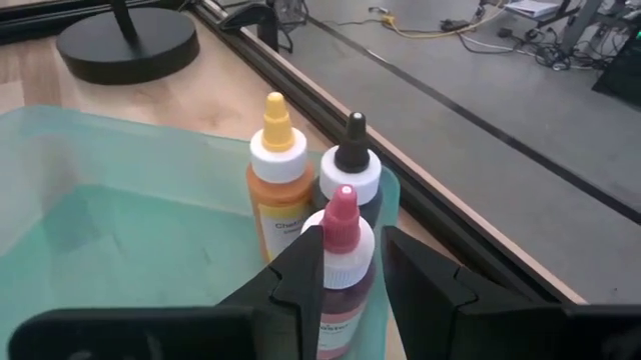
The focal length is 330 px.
The point at <192, 15> is at a depth of forty-eight centimetres.
The point at <459, 109> lies at a distance from the point at <22, 72> of about one hundred seventy-nine centimetres.
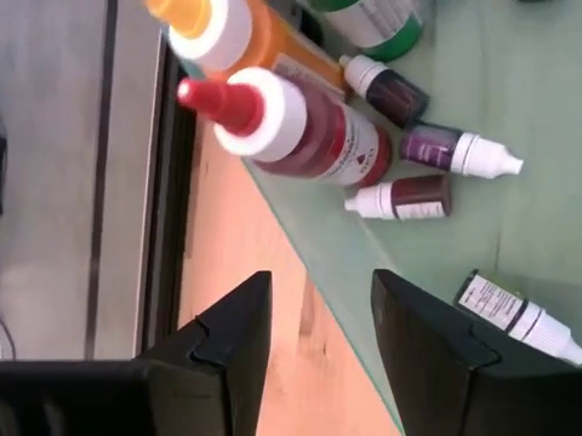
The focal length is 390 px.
The point at <370, 259> is at a depth of twenty centimetres.
The point at <561, 379> lies at a distance from the point at <370, 259> of about sixteen centimetres.
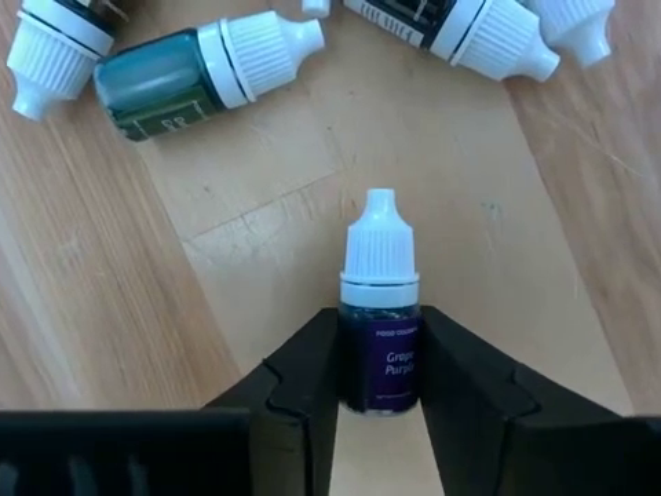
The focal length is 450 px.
The point at <36, 243> is at a depth of eleven centimetres.
The point at <462, 42> lies at a distance from the point at <292, 24> of about four centimetres.
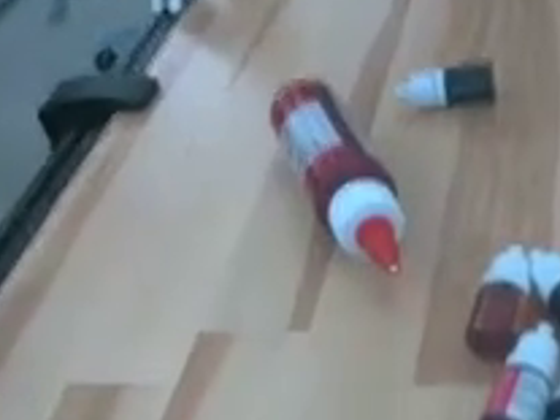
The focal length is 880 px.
The point at <169, 36> is at a depth of fifty-six centimetres.
The point at <290, 14> lies at a distance from the point at <469, 413> of about thirty-two centimetres.
